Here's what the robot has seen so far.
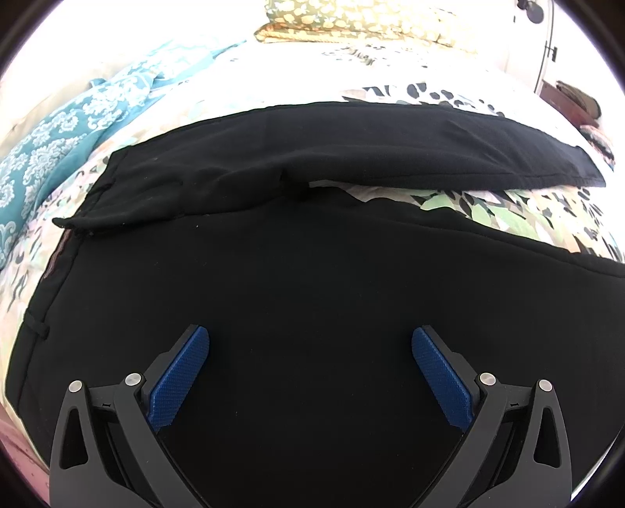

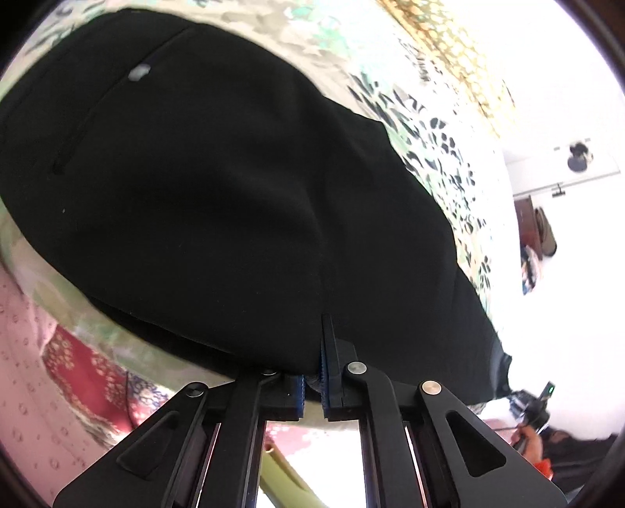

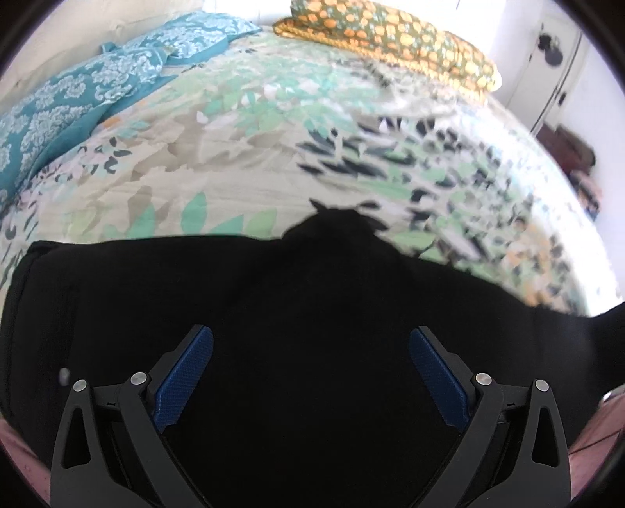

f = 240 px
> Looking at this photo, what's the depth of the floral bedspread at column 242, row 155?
9.7 inches.
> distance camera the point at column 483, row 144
15.2 inches.
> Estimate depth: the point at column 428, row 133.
13.9 inches.
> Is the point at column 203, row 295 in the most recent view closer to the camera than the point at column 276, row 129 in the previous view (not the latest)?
Yes.
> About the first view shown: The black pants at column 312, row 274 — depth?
4.5 inches.
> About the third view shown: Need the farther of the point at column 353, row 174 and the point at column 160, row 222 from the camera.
The point at column 353, row 174.
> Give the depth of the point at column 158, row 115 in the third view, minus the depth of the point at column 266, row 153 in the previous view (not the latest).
5.4 inches.
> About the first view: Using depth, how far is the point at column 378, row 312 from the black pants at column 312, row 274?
1.4 inches.
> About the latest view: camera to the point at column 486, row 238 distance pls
9.1 inches.
